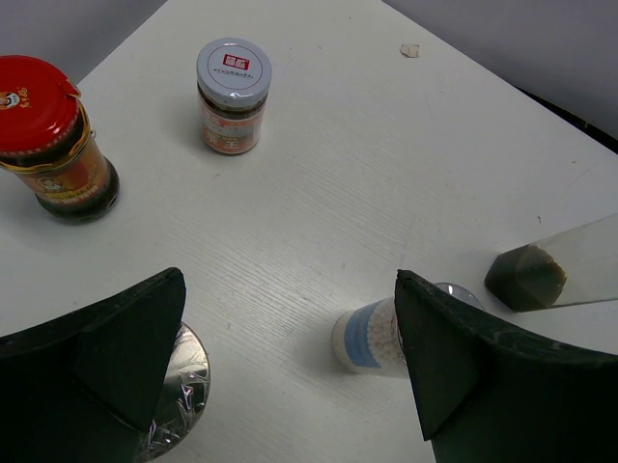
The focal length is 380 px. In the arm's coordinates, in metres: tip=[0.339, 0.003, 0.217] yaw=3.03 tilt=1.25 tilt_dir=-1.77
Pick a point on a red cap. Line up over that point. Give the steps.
Red cap: pixel (40, 108)
Where the gripper would land: (236, 332)
Offset right in the picture ≈ -0.135 m
Offset up in the picture ≈ 0.111 m
Picture right, in the arm's axes = (cos(yaw), sin(yaw)) = (cos(3.03), sin(3.03)) = (-0.994, 0.111)
Picture up, in the arm's axes = (-sin(yaw), cos(yaw)) = (-0.111, -0.994)
Move = offset right * picture right + offset up * picture up = -0.135 * (-0.994, 0.111) + 0.111 * (-0.111, -0.994) = (0.122, -0.125) m
New position = tip + move = (0.339, 0.003) + (0.122, -0.125) = (0.461, -0.122) m
Length of the move = sqrt(0.122^2 + (-0.125)^2) = 0.175 m
Already lined up (within 0.02 m)? 0.175 >= 0.02, so no
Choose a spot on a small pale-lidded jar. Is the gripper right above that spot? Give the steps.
Small pale-lidded jar: pixel (235, 71)
Where the gripper would land: (236, 332)
Offset right in the picture ≈ -0.024 m
Offset up in the picture ≈ 0.195 m
Picture right, in the arm's axes = (cos(yaw), sin(yaw)) = (cos(3.03), sin(3.03)) = (-0.994, 0.111)
Picture up, in the arm's axes = (-sin(yaw), cos(yaw)) = (-0.111, -0.994)
Move = offset right * picture right + offset up * picture up = -0.024 * (-0.994, 0.111) + 0.195 * (-0.111, -0.994) = (0.002, -0.196) m
New position = tip + move = (0.339, 0.003) + (0.002, -0.196) = (0.341, -0.193) m
Length of the move = sqrt(0.002^2 + (-0.196)^2) = 0.196 m
Lined up (within 0.02 m)? 0.196 >= 0.02, so no
